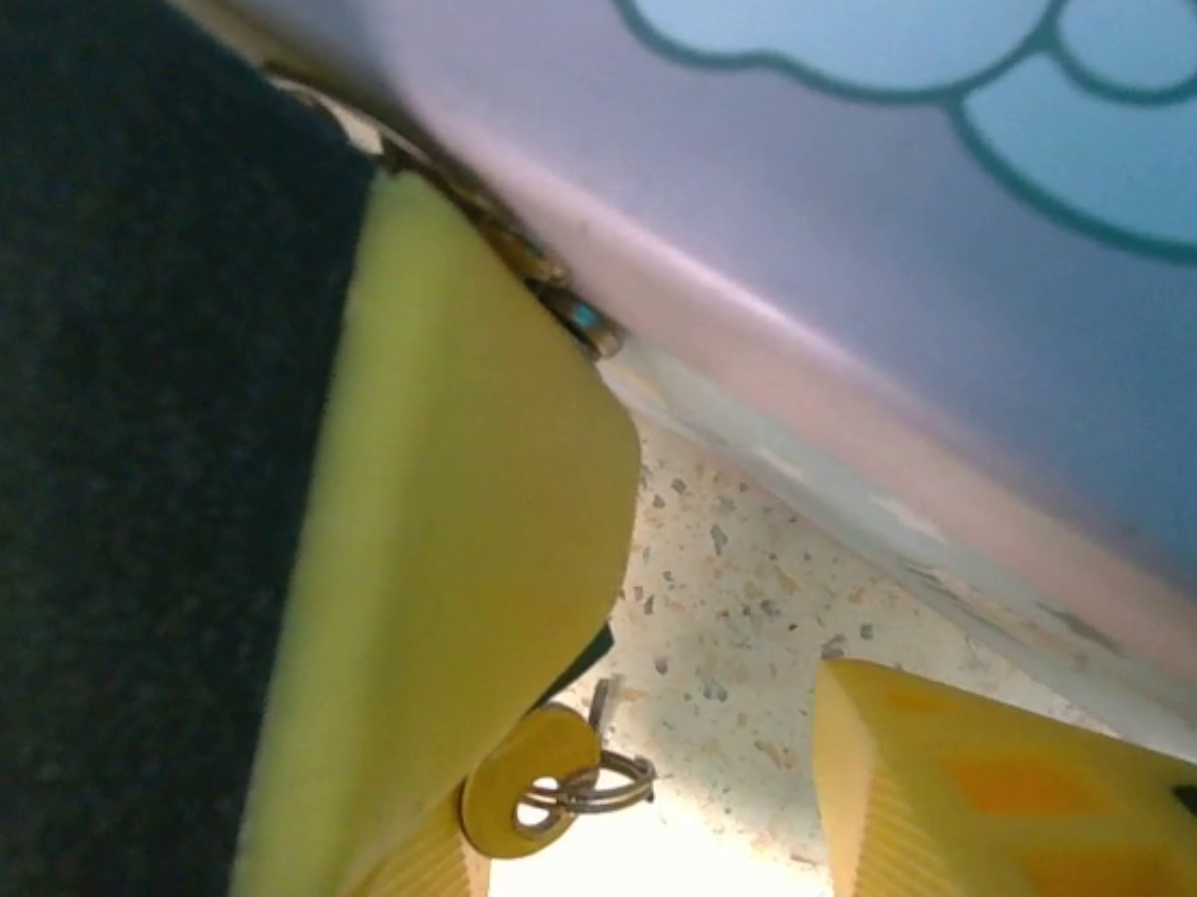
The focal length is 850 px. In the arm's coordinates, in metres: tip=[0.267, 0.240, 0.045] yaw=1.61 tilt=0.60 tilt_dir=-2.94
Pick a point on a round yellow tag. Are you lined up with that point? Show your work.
Round yellow tag: pixel (520, 794)
Going straight down, the gripper lands at: (683, 646)
Error right in the image ≈ -0.011 m
Error up in the image ≈ -0.005 m
Image right, in the arm's axes = (cos(yaw), sin(yaw)) = (cos(1.61), sin(1.61)) = (-0.039, 0.999)
Image up, in the arm's axes = (-sin(yaw), cos(yaw)) = (-0.999, -0.039)
Move = error right × image right + error up × image up = -0.011 × (-0.039, 0.999) + (-0.005) × (-0.999, -0.039) = (0.005, -0.011) m
Target = tip + move = (0.267, 0.240) + (0.005, -0.011) = (0.272, 0.229) m
Distance to move = √(0.005² + (-0.011)²) = 0.012 m
Lined up (within 0.02 m)? 0.012 < 0.02, so yes
